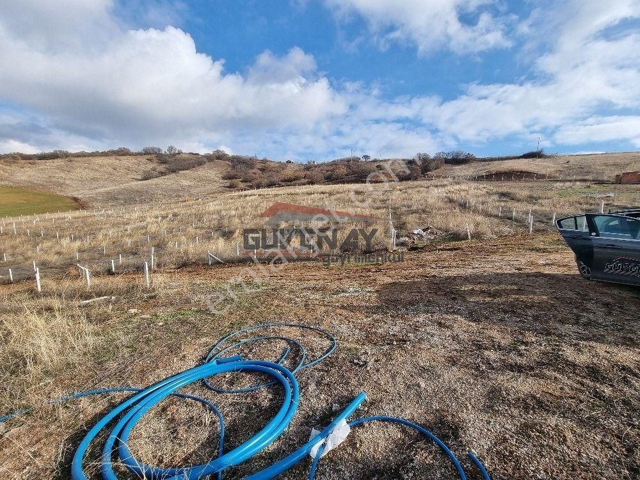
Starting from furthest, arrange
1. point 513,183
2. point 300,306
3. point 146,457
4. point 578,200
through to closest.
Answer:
point 513,183 → point 578,200 → point 300,306 → point 146,457

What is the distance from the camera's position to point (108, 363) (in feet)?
12.8

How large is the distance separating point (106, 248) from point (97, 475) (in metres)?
16.1

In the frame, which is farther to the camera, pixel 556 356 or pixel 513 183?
pixel 513 183

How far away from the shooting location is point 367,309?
18.5ft

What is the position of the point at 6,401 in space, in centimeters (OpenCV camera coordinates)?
(-335, 172, 310)

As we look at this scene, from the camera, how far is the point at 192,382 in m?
3.50

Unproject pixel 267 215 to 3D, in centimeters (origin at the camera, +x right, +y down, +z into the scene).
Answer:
(-366, -173, 2039)

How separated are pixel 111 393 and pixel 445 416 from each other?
11.7 feet

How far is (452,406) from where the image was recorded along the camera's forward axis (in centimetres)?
287

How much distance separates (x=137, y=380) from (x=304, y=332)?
232 centimetres

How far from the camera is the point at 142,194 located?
43000mm

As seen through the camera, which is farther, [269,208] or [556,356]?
[269,208]

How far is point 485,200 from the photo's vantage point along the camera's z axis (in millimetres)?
20938

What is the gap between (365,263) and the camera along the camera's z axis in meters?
10.3

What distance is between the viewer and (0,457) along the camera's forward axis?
8.04ft

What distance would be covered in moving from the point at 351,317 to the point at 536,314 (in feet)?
10.3

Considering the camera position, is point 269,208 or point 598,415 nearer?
point 598,415

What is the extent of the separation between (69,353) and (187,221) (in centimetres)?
1737

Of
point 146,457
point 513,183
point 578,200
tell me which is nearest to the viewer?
point 146,457

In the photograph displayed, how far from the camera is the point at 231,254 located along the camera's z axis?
12.3 meters

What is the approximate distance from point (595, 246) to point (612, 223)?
49cm

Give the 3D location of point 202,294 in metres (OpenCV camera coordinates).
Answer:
(-2.81, 1.31, 6.95)
